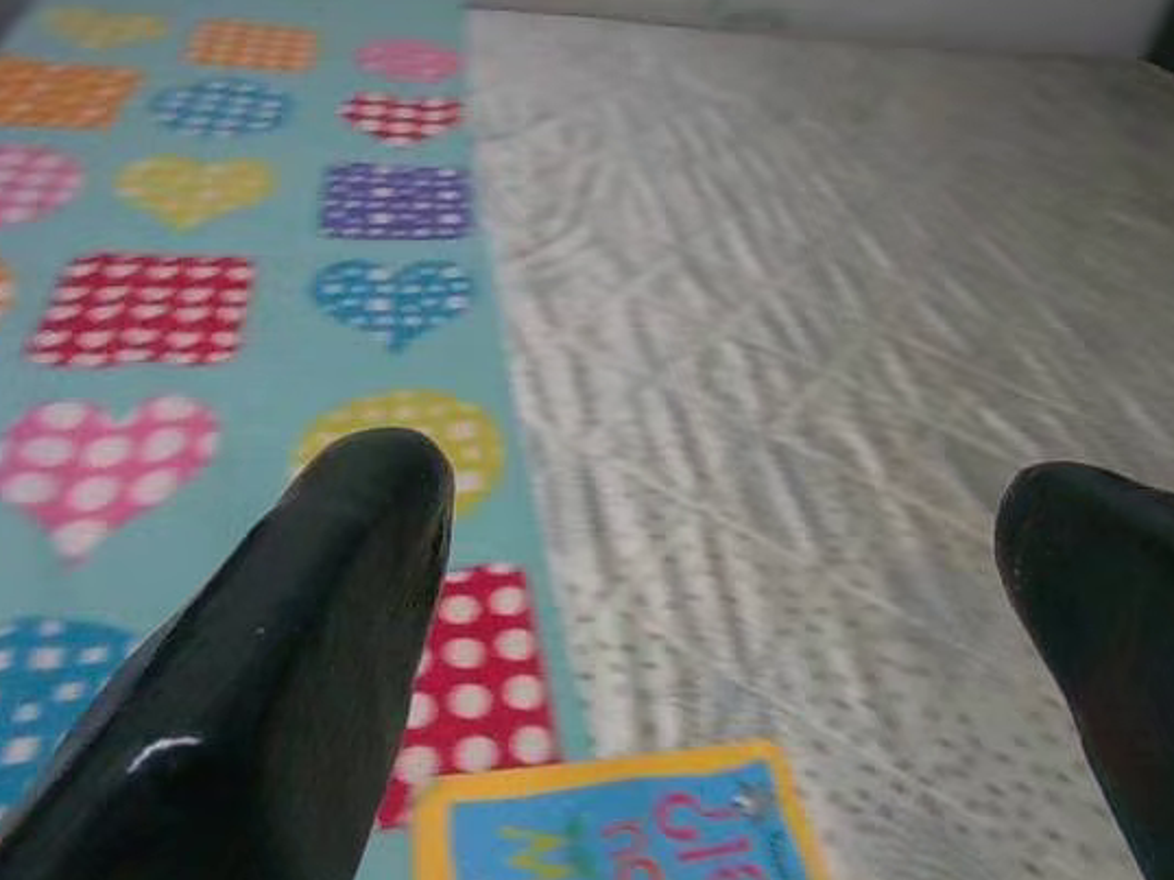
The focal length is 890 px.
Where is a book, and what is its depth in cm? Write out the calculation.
Position in the image: (662, 852)
Edge pixels: (413, 849), (817, 849)
Size in pixels = 817 − 413 = 404 px
True size ≈ 18.8 cm
Depth = focal length × true size / size in pixels = 890 × 18.8 / 404 = 41.4 cm
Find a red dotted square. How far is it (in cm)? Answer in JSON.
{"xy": [121, 306], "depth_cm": 65.5}
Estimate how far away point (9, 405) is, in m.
0.57
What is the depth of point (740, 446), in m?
0.64
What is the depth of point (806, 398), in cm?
69.6
